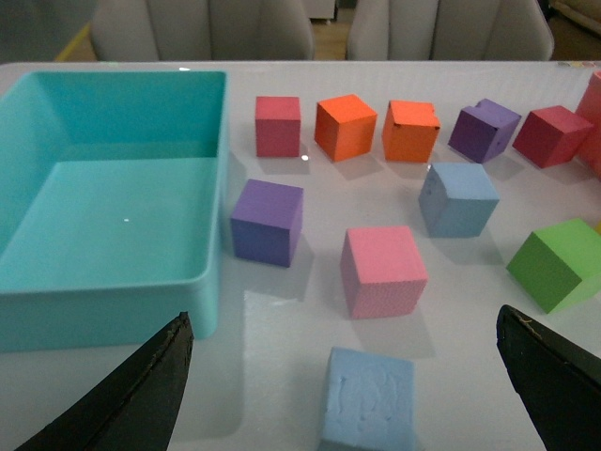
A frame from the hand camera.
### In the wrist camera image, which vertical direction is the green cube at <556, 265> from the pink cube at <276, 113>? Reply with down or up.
down

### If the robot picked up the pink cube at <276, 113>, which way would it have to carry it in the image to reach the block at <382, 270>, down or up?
down

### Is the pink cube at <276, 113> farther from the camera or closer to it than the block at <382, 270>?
farther

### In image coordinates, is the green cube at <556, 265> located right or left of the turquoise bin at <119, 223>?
right

